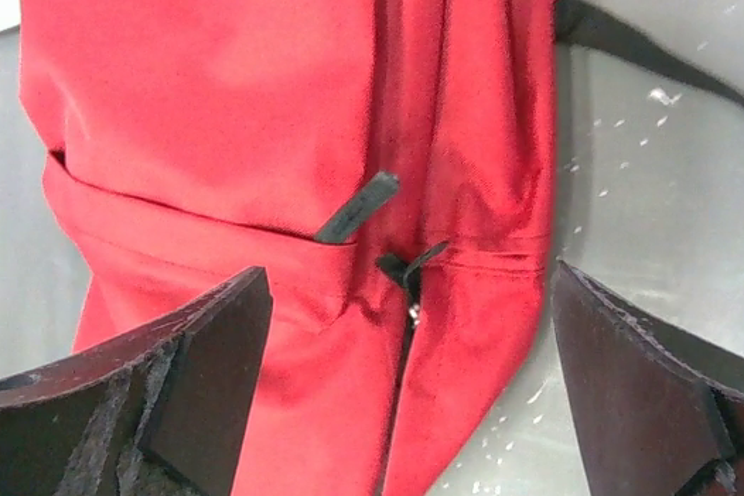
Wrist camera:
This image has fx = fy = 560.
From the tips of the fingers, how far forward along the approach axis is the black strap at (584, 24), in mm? Roughly 149 mm
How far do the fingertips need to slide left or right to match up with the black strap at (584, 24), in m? 0.079 m to the right
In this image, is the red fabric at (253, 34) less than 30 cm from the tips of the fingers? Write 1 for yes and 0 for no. 1
